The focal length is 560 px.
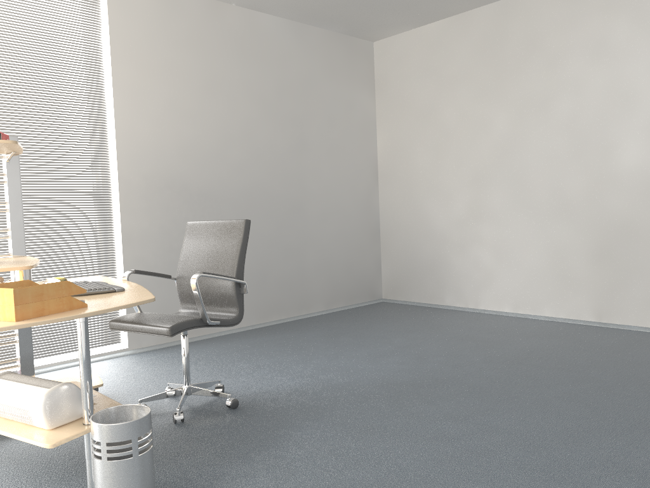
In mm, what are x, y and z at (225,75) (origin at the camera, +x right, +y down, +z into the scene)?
(-904, -1518, 5089)

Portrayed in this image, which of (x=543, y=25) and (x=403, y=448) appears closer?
(x=403, y=448)

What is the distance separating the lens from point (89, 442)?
2189mm

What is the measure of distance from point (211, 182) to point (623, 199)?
3488mm

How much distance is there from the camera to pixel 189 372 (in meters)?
3.18

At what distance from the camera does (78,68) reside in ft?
14.0

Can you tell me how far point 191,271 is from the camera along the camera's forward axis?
3.37 m

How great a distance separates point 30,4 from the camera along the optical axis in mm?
4035

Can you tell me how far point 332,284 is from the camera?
238 inches

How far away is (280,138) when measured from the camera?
554 centimetres

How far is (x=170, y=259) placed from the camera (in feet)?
15.6

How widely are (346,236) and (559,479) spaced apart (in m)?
4.19

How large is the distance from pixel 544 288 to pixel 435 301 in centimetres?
124

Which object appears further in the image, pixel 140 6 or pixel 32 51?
pixel 140 6

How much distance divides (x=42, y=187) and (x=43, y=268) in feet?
1.95

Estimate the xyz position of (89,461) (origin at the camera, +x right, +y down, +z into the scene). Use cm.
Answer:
(-92, 85, 219)

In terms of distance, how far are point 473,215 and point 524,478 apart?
373 cm

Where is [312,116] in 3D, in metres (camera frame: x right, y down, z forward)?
(-0.13, -1.32, 5.83)

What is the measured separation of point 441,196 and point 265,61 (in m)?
2.25

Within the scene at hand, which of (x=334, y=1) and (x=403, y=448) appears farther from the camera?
(x=334, y=1)

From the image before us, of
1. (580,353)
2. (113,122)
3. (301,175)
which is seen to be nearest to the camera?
(580,353)

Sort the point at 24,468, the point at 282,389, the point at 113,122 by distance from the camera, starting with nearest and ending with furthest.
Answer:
the point at 24,468 → the point at 282,389 → the point at 113,122

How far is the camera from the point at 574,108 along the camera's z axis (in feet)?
16.0
